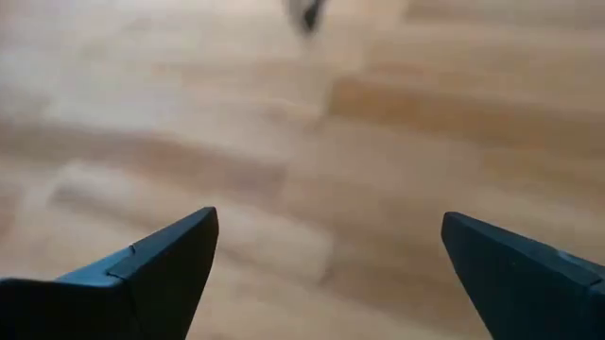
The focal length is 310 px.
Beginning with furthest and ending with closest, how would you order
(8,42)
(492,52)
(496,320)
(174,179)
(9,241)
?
(8,42)
(9,241)
(174,179)
(492,52)
(496,320)

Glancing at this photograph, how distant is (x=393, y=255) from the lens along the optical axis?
8.55 inches

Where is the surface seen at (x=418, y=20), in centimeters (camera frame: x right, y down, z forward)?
(8.8, -12.1, 24.4)

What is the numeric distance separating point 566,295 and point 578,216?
0.583 ft

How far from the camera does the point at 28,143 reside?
1.071ft

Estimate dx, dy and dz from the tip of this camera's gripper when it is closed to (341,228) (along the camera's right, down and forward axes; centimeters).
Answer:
(1.5, 2.4, 12.0)

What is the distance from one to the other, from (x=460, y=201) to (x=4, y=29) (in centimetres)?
53.8

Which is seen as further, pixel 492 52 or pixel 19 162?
pixel 19 162

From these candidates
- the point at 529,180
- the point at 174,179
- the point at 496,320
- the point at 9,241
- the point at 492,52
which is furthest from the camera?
the point at 9,241

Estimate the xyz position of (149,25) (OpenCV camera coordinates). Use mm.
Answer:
(-163, -150, 313)

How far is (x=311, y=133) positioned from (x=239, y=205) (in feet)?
0.274

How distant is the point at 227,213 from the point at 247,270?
4.9 centimetres

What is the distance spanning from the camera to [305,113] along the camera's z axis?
253 mm

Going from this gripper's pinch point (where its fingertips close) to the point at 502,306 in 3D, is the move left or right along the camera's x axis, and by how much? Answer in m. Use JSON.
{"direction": "right", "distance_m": 0.041}

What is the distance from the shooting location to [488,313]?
0.086 m

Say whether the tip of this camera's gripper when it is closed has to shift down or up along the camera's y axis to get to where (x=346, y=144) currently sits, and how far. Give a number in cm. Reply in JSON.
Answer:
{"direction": "up", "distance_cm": 4.0}

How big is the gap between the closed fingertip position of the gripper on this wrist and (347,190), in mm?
126

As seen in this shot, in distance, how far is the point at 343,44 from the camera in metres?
0.256

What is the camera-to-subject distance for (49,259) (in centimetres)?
29.1

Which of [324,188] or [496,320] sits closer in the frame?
[496,320]

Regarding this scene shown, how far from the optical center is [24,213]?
310 millimetres

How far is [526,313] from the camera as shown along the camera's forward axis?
0.073 meters

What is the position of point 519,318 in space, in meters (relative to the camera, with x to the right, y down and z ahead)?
(0.052, 0.037, 0.075)

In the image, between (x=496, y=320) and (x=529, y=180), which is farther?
(x=529, y=180)

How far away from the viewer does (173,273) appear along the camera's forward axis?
0.075 m

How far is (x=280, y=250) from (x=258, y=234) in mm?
22
